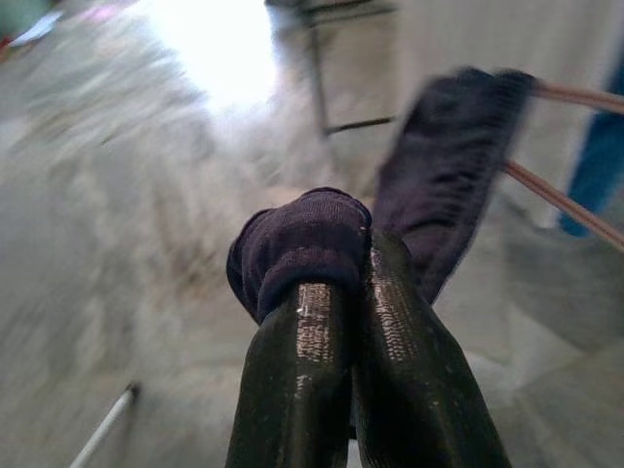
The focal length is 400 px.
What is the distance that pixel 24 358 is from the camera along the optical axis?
917 millimetres

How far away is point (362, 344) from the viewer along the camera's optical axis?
0.064 meters

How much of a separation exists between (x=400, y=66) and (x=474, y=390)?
903mm

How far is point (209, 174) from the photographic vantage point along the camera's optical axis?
119.9cm

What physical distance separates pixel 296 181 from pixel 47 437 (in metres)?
0.850

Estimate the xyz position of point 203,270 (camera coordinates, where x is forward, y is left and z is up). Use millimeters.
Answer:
(1012, 284, -97)

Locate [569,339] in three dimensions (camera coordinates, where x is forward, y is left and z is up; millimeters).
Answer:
(876, -584, -242)

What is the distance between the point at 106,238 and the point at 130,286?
0.603 ft

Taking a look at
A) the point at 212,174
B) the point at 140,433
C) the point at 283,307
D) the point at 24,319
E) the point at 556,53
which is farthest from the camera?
the point at 212,174

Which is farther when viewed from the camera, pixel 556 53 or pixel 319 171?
pixel 319 171

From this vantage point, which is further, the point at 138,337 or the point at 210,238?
the point at 210,238

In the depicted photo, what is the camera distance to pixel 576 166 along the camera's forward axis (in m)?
0.729

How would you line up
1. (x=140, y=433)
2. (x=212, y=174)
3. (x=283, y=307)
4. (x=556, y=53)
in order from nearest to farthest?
1. (x=283, y=307)
2. (x=556, y=53)
3. (x=140, y=433)
4. (x=212, y=174)

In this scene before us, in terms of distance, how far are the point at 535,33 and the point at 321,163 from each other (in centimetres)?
66.5

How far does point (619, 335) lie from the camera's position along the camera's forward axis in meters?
0.882

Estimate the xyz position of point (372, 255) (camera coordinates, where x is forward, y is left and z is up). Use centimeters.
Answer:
(7.3, -1.1, -0.4)

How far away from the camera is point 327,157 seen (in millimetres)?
1204

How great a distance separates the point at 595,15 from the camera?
0.568 metres

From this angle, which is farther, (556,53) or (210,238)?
(210,238)

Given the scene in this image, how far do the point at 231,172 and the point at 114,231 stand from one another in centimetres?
37.3

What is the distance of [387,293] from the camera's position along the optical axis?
0.065m

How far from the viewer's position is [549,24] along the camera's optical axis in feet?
2.003

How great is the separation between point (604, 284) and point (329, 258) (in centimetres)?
112.6
